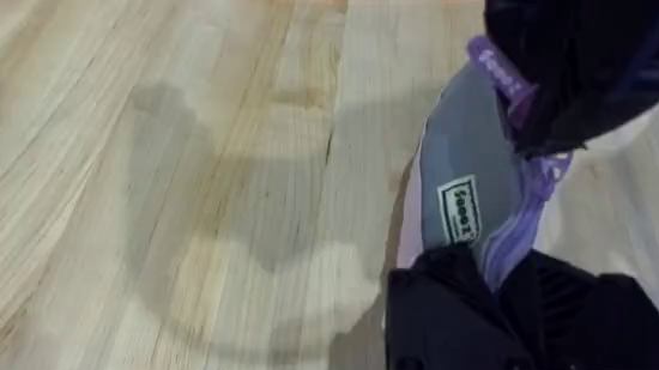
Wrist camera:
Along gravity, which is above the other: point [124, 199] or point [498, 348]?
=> point [498, 348]
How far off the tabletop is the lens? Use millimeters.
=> 242mm
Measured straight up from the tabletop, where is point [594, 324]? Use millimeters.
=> 144mm
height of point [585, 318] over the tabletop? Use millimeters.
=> 142mm
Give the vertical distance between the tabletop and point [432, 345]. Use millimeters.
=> 139mm
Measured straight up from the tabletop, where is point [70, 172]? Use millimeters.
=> 0mm
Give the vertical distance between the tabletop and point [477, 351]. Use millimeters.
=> 142mm
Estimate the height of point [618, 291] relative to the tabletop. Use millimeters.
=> 143mm
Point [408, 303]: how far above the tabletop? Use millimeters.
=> 130mm
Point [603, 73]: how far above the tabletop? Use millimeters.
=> 181mm
